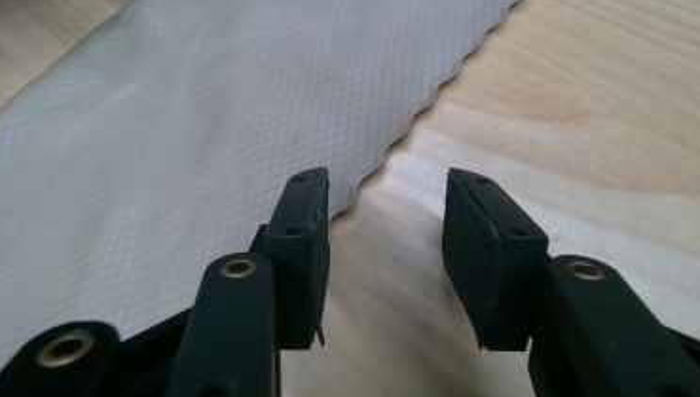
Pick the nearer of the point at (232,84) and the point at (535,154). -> The point at (535,154).
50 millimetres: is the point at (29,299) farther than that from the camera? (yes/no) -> Yes.
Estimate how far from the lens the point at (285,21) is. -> About 151 millimetres.
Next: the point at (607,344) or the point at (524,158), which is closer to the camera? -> The point at (607,344).
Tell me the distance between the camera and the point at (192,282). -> About 114 millimetres.
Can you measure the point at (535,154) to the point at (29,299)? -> About 151 millimetres.
